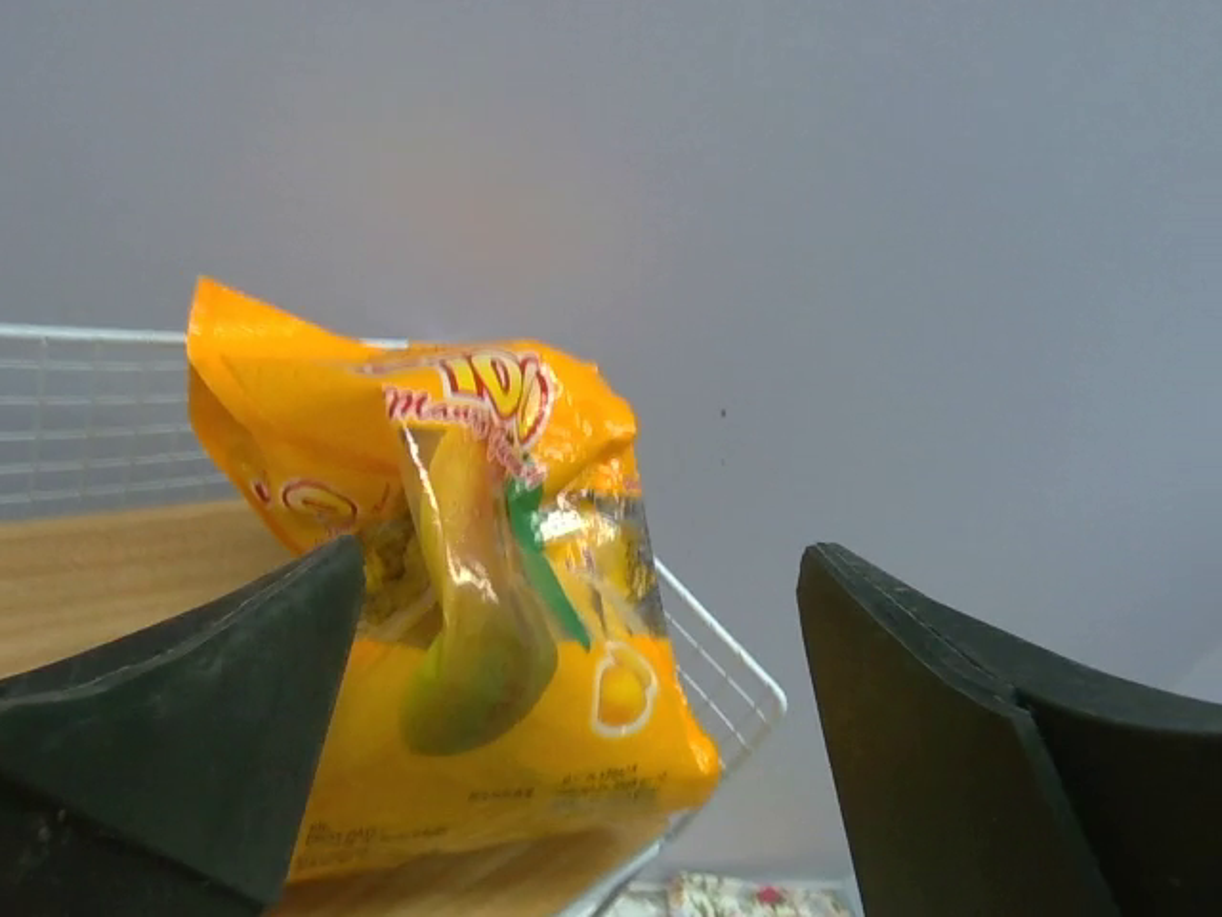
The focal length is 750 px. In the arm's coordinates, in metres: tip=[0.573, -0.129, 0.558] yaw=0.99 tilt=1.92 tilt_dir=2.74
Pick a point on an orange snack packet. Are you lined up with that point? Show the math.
Orange snack packet: pixel (487, 610)
Where the gripper would land if lowered vertically: (529, 655)
Gap right in the image ≈ -0.013 m
Gap up in the image ≈ 0.001 m
Image right, in the arm's axes = (cos(yaw), sin(yaw)) = (cos(0.99), sin(0.99)) = (0.549, 0.836)
Image up, in the arm's axes = (-sin(yaw), cos(yaw)) = (-0.836, 0.549)
Move = gap right × image right + gap up × image up = -0.013 × (0.549, 0.836) + 0.001 × (-0.836, 0.549) = (-0.008, -0.010) m
New position = tip + move = (0.573, -0.129) + (-0.008, -0.010) = (0.565, -0.139) m
Distance to move = √((-0.008)² + (-0.010)²) = 0.013 m
Lined up (within 0.02 m)? 0.013 < 0.02, so yes
